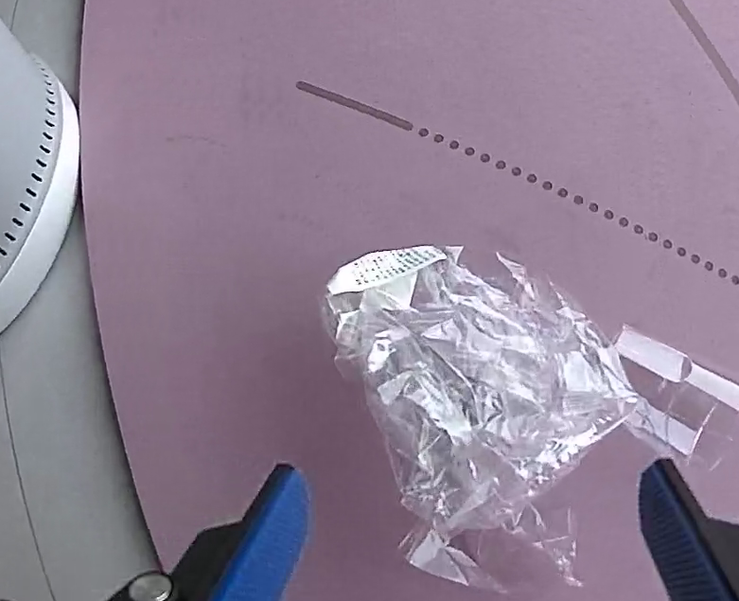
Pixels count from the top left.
Operator: Which one is more in the foreground, the surface at 566,8 or the surface at 84,545? Reply in plain English.
Robot: the surface at 84,545
Operator: How do the surface at 723,548 and the surface at 226,272 compare, which is closer to the camera? Reply in plain English.
Robot: It looks like the surface at 723,548 is nearer.
Operator: What's the range from the camera to the surface at 220,430? Reply in plain English.
Robot: That's 0.316 meters.
Operator: Estimate the true distance between the surface at 108,237 and the surface at 220,430. Reply in plain English.
Robot: 0.150 meters or so.
Operator: Checking: how far is the surface at 107,153 from my camera right now? Reply in plain English.
Robot: Roughly 0.376 meters from the viewpoint.
Operator: camera to the surface at 108,237 distance pls
Reply in plain English.
Robot: Depth: 0.356 meters.
Operator: Find the distance between the surface at 107,153 and the surface at 566,8. Reply in plain English.
Robot: Approximately 0.358 meters.
